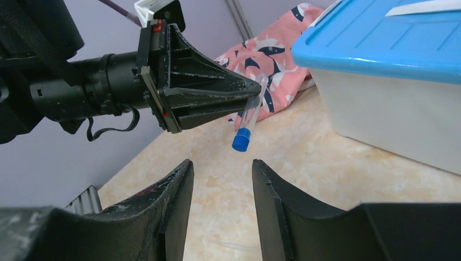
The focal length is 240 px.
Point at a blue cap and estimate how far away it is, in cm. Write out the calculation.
Location: (241, 142)
Edge pixels: (238, 150), (245, 128)
Size in the image = √((245 - 238)² + (150 - 128)²) = 23 px
Physical size ≈ 1.9 cm
Distance from the camera = focal length × physical size / size in the image = 240 × 1.9 / 23 = 19.8 cm
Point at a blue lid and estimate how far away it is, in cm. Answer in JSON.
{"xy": [357, 41], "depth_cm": 29.4}
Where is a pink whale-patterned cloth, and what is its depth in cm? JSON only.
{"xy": [258, 58], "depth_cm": 60.8}
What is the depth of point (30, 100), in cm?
21.9
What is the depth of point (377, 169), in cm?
35.6
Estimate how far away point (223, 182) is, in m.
0.483
